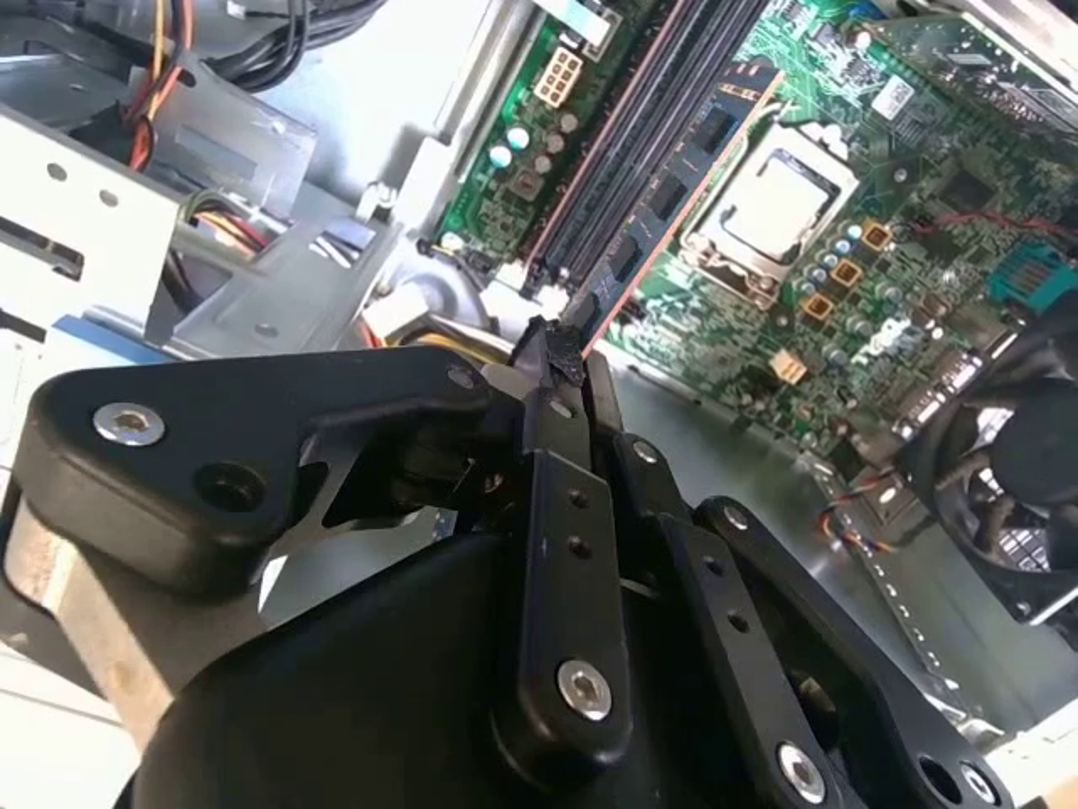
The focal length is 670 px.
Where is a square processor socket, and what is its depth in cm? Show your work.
Pixel: (787, 189)
Edges: (735, 175), (817, 234)
Apparent size = √((817 - 735)² + (234 - 175)²) = 101 px
Real size ≈ 4.4 cm
Depth = focal length · real size / apparent size = 670 · 4.4 / 101 = 29.2 cm
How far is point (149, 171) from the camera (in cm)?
23.0
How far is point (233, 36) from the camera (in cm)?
25.8
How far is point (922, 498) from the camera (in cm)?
26.6
